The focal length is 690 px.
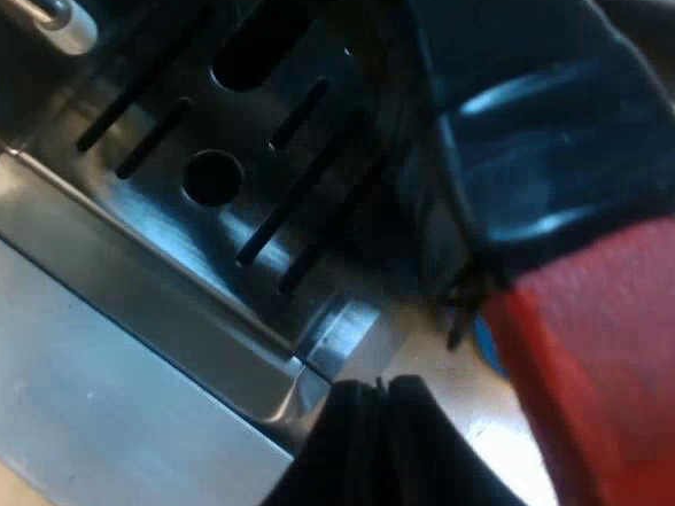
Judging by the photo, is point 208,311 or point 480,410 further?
point 480,410

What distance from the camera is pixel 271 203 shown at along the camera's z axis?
0.718 feet

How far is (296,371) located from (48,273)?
0.086 m

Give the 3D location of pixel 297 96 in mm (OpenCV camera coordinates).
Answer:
(-13, -51, 230)

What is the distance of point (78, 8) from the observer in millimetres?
203

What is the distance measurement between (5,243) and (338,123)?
0.113 metres

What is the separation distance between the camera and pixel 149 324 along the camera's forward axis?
0.706 ft

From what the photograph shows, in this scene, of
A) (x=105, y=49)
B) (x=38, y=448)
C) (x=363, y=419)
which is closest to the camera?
(x=363, y=419)

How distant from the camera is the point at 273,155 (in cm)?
22.4

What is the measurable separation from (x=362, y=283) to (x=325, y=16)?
9.4 centimetres

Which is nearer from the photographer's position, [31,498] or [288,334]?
[288,334]

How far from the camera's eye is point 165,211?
0.720ft

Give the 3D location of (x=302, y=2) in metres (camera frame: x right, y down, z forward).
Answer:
(-0.012, -0.085, 0.242)

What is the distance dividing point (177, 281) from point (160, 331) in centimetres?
1.6

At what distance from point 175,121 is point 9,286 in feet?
0.240

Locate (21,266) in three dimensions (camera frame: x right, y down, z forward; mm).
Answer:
(-99, 4, 223)

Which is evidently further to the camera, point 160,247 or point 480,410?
point 480,410

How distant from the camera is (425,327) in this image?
26.4cm

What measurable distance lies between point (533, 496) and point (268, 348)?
11.5 centimetres

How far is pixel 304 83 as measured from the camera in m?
0.231

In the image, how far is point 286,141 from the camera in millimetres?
225

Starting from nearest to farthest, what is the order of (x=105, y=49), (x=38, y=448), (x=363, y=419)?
1. (x=363, y=419)
2. (x=38, y=448)
3. (x=105, y=49)

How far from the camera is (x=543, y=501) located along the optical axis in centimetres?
24.5
